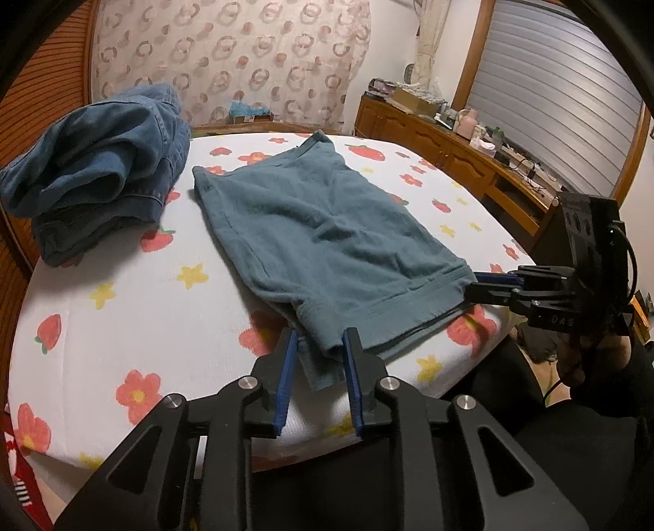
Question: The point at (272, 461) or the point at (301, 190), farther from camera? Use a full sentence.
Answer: As for the point at (272, 461) and the point at (301, 190), the farther away is the point at (301, 190).

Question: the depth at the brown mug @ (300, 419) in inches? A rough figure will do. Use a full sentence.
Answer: No brown mug in view, so I can't say.

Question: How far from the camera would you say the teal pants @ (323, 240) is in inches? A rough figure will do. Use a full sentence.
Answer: The depth of the teal pants @ (323, 240) is 8 inches.

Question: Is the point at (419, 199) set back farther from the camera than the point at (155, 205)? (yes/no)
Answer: Yes

